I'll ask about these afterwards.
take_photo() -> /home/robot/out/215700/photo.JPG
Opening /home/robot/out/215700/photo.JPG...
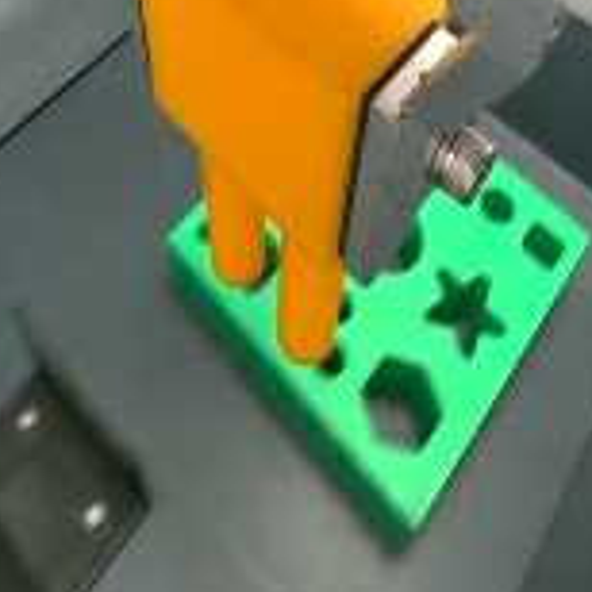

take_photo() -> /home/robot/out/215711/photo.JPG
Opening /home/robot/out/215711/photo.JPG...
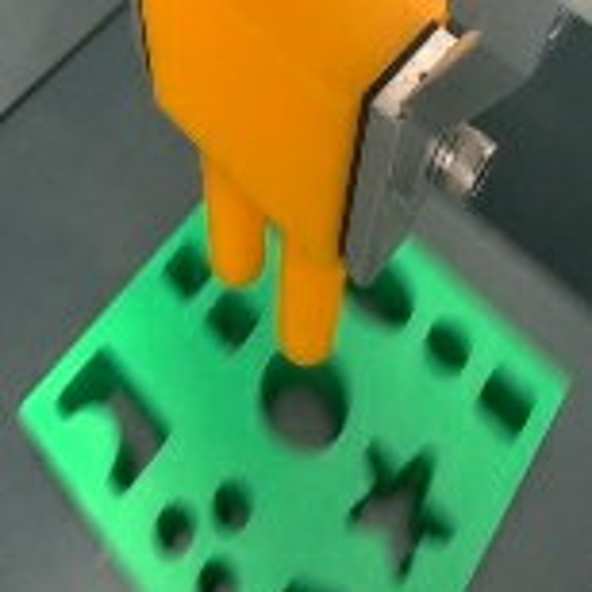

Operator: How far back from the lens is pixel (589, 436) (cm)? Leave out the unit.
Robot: 41.6
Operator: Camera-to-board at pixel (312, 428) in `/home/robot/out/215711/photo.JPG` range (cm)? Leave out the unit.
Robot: 39.8
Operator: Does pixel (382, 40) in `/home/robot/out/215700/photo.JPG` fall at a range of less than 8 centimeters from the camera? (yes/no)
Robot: No
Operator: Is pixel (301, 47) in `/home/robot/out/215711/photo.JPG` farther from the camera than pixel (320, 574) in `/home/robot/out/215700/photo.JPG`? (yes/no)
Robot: No
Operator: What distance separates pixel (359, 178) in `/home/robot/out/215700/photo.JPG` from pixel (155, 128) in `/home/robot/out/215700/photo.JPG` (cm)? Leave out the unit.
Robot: 45.9
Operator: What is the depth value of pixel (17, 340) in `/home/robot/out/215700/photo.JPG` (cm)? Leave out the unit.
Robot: 45.5
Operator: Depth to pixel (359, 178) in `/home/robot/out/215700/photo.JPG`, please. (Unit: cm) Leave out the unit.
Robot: 12.4
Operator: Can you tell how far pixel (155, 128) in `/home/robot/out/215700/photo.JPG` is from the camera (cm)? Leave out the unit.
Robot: 54.8
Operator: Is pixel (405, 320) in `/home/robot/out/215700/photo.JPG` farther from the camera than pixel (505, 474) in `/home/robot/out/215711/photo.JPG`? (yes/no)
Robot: Yes
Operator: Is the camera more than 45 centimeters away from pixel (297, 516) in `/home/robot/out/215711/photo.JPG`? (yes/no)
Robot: No
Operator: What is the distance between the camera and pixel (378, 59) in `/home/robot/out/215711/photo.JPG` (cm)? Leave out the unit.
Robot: 12.2
